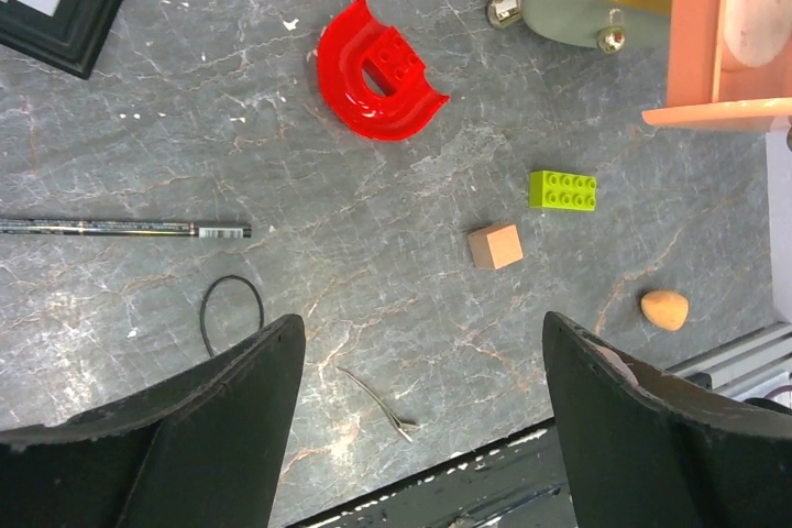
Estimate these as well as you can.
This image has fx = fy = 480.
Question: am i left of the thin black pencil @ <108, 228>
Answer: No.

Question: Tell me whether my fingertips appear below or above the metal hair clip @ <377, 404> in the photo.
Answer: Above.

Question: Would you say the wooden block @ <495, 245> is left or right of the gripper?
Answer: Right.

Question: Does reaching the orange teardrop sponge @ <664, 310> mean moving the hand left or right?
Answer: Right.

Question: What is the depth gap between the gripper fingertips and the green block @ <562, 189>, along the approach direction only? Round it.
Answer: 24 cm.

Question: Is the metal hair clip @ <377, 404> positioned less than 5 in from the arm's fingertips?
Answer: No.

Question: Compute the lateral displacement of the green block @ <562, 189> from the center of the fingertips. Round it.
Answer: Right: 12 cm.

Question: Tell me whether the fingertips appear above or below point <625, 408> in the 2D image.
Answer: Above.

